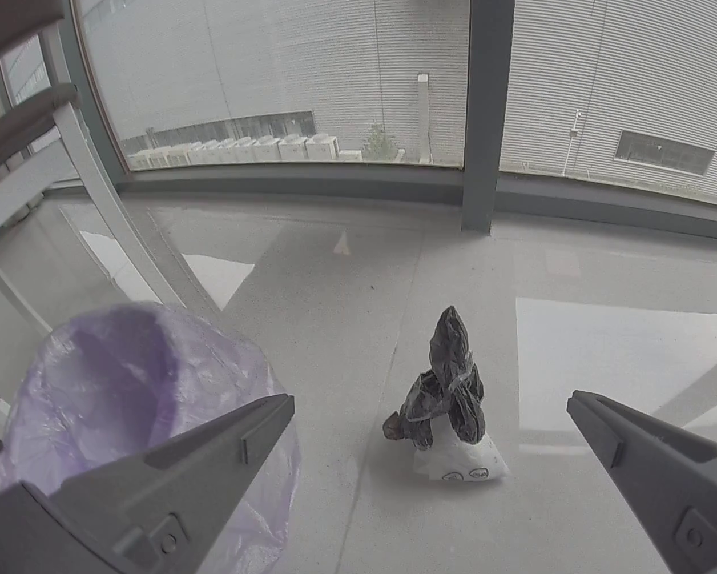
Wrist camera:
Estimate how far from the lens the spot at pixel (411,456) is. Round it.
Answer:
35 centimetres.
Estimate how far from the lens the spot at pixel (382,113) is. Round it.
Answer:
62 centimetres.
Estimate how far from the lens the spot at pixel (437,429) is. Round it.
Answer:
29 centimetres.
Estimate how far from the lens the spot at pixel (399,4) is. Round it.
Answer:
42 centimetres.
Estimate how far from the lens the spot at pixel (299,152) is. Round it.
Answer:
79 centimetres.
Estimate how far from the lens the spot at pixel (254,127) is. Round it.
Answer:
78 centimetres.
